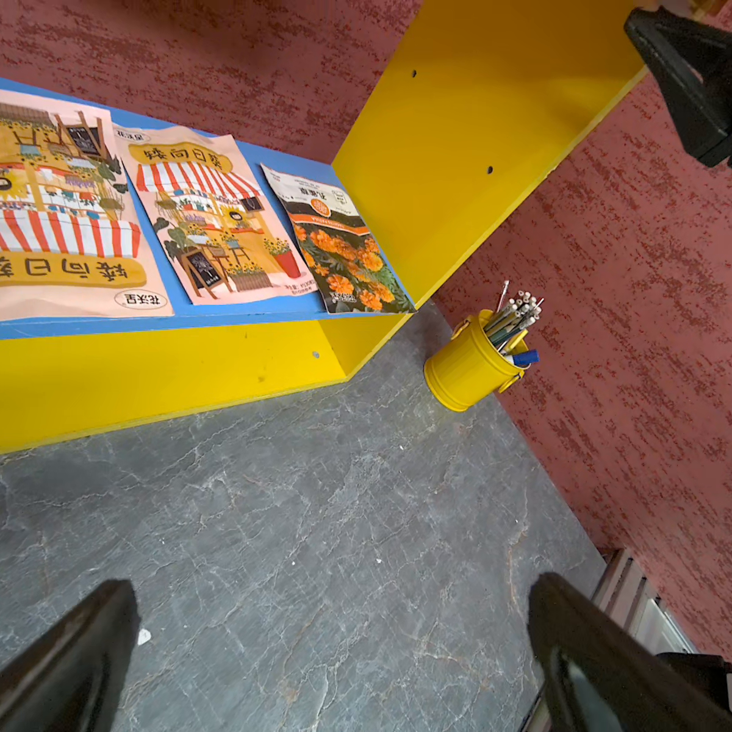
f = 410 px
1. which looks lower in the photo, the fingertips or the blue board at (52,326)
The fingertips
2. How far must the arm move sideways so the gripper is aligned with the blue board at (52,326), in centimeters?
14.7 centimetres left
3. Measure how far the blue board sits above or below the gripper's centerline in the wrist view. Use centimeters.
0.6 centimetres up
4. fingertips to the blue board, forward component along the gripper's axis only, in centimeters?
Approximately 14.0 centimetres
